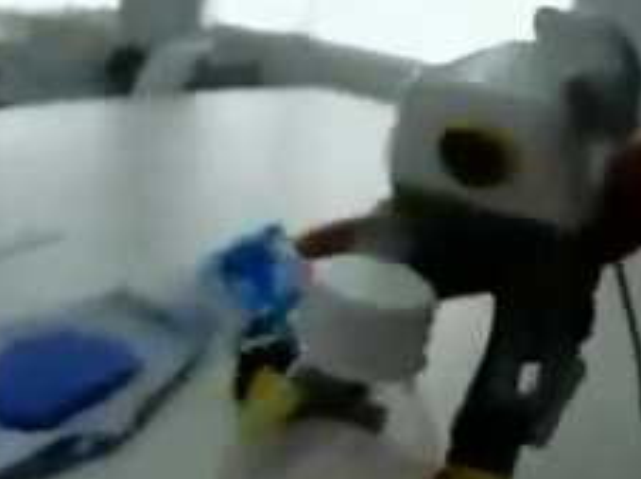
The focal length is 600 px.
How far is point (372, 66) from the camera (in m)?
2.58
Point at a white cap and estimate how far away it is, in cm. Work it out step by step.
Location: (367, 307)
Edge pixels: (301, 306), (429, 332)
Size in the image = √((429 − 301)² + (332 − 306)²) = 131 px
Physical size ≈ 3.0 cm
Distance from the camera = focal length × physical size / size in the image = 600 × 3.0 / 131 = 13.7 cm
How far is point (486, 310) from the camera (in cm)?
57.5
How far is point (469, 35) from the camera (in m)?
2.37
